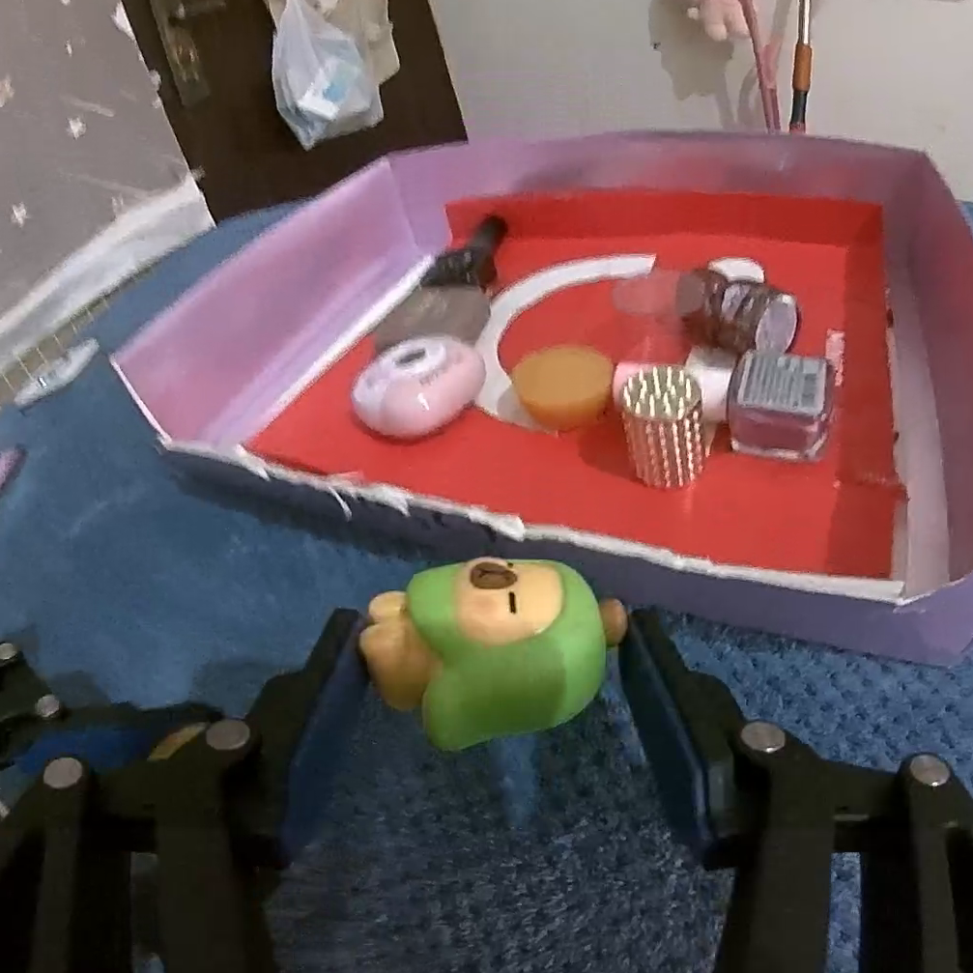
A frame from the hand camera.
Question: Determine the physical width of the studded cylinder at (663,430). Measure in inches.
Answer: About 1.0 in, judging by the image.

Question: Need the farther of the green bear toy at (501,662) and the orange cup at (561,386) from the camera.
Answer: I think the orange cup.

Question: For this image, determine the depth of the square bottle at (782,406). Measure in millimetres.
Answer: Maybe 169 mm.

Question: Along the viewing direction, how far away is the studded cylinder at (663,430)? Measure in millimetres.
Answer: It's 171 mm away.

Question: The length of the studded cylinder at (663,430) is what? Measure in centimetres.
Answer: I'd say 4.0 cm.

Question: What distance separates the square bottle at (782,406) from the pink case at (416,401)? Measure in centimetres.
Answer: Around 12.9 cm.

